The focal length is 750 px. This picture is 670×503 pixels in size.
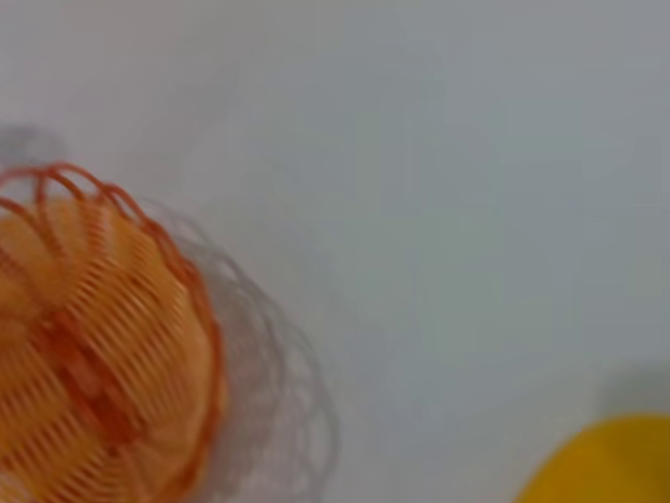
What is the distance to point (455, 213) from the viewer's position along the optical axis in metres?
0.299

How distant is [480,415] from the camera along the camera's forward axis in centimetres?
25.3

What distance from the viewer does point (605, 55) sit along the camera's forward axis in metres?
0.319

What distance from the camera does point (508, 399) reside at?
253 millimetres

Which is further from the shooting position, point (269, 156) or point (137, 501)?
point (269, 156)

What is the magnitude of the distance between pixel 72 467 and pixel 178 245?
0.330ft

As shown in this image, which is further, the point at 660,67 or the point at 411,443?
the point at 660,67

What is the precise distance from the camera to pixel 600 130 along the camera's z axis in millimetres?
299

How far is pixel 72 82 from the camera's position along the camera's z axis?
41.8 cm

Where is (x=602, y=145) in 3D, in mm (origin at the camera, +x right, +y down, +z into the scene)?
(105, -42, 296)

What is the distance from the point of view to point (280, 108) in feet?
1.184

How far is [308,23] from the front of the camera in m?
0.388

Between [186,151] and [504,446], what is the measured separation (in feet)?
0.677

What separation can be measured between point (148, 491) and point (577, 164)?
20.0 centimetres

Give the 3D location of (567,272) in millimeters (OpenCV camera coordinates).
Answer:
(84, 7, 271)

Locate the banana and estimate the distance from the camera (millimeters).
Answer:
[617, 482], 206 millimeters

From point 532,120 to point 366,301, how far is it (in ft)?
0.342

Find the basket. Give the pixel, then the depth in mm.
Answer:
[57, 352], 314 mm

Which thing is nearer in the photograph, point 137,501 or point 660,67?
point 137,501
